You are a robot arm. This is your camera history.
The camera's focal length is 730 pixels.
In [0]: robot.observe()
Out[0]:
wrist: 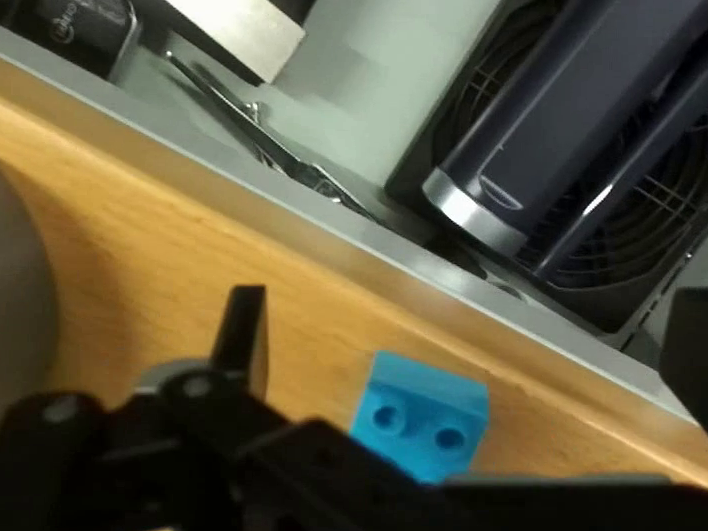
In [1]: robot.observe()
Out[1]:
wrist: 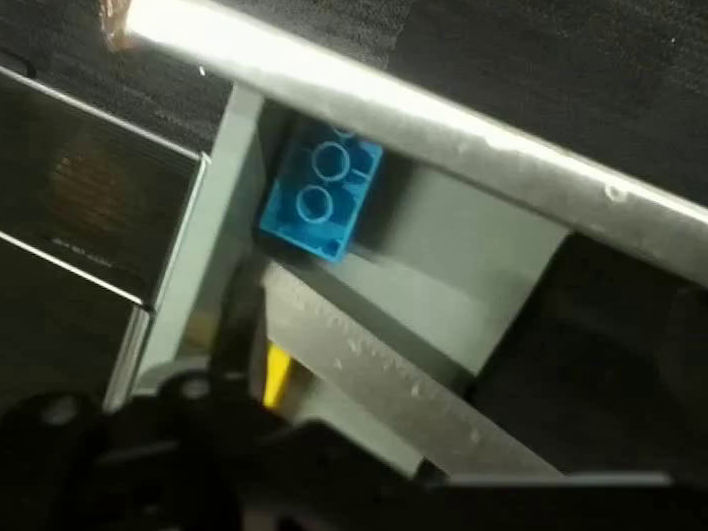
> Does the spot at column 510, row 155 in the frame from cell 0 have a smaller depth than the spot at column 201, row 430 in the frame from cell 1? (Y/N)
N.
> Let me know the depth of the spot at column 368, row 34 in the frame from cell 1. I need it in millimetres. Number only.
1182
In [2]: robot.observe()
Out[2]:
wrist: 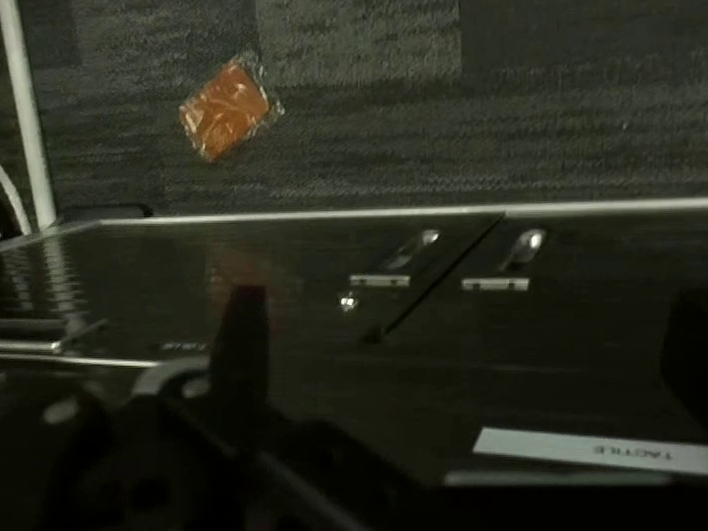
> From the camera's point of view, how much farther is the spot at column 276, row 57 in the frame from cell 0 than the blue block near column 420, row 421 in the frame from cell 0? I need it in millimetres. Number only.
105
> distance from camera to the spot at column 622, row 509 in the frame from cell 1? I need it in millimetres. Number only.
91
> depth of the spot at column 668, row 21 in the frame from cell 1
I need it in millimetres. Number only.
1093
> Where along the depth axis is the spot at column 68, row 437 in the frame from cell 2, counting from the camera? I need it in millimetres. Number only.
98
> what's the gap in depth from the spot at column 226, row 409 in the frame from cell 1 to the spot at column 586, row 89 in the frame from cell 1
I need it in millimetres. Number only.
1020
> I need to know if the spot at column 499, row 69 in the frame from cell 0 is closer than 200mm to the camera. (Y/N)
N.
